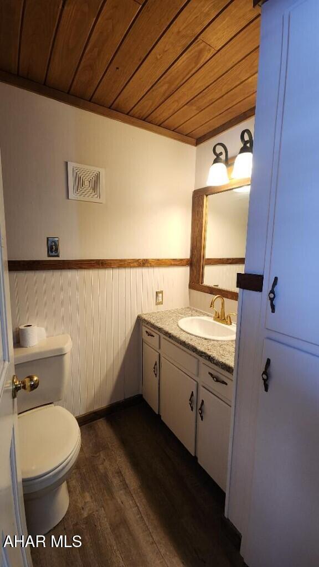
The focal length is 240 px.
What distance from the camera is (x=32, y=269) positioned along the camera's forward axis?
1516 millimetres

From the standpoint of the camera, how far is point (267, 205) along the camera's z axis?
85 cm

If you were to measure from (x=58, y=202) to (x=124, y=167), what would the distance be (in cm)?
55

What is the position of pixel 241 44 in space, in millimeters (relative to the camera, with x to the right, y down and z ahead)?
(372, -1089, 1089)

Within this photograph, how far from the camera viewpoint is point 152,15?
97cm

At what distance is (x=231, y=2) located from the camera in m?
0.91

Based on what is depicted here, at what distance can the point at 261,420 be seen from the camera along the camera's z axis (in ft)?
2.99

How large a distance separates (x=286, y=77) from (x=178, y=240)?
1.36 m

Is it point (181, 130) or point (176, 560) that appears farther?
point (181, 130)

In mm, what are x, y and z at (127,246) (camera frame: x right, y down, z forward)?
(-247, -286, 1854)

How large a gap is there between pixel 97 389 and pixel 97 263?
990 millimetres

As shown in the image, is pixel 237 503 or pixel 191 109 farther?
pixel 191 109

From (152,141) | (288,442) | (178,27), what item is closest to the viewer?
(288,442)

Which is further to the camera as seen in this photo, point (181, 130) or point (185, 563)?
point (181, 130)

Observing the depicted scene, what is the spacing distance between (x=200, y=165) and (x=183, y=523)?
2.35m

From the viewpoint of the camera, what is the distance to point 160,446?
167 cm

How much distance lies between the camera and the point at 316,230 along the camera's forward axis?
2.34ft

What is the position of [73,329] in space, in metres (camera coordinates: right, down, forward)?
(-0.61, 0.33, 1.71)

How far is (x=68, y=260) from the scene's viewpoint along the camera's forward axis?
1624mm

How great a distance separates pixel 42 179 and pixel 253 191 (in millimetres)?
1274

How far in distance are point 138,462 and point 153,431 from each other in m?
0.27

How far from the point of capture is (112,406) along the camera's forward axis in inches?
77.2

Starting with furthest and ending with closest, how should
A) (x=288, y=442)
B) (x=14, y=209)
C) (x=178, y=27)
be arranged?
(x=14, y=209) → (x=178, y=27) → (x=288, y=442)
